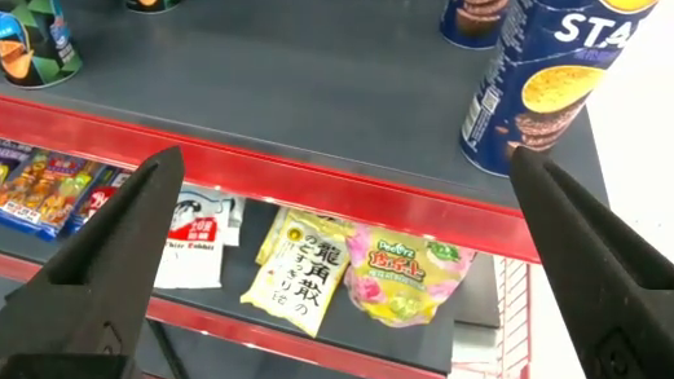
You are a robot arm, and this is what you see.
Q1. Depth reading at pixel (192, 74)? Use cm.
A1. 38 cm

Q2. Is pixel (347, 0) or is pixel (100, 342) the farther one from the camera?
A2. pixel (347, 0)

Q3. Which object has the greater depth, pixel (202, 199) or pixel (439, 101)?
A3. pixel (202, 199)

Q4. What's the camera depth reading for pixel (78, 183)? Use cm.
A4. 76 cm

